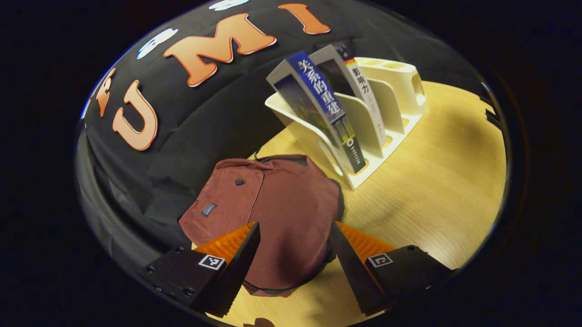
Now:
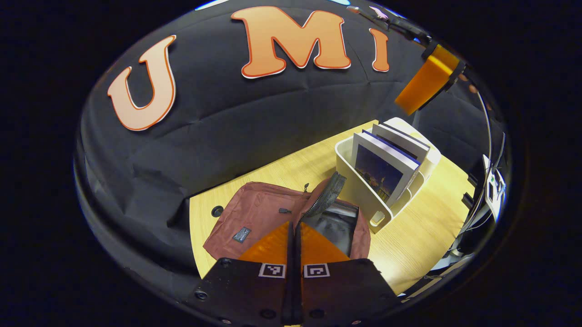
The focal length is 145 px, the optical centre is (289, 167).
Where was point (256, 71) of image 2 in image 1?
[198, 79]
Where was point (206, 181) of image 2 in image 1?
[203, 178]
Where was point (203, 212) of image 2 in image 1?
hidden
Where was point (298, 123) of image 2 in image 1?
[257, 103]
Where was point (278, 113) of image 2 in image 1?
[232, 101]
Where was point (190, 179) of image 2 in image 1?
[189, 178]
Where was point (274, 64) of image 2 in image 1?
[207, 69]
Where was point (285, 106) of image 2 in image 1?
[236, 94]
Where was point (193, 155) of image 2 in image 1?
[183, 156]
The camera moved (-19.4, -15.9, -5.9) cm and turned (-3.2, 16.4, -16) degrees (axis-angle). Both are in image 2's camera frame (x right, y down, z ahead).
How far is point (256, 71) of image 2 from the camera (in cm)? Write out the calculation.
In image 1: (198, 79)
Lens distortion: too large to triangulate
Depth ≈ 28.4 cm
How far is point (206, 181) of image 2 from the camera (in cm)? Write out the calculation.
In image 1: (203, 178)
Lens distortion: too large to triangulate
Depth ≈ 48.1 cm
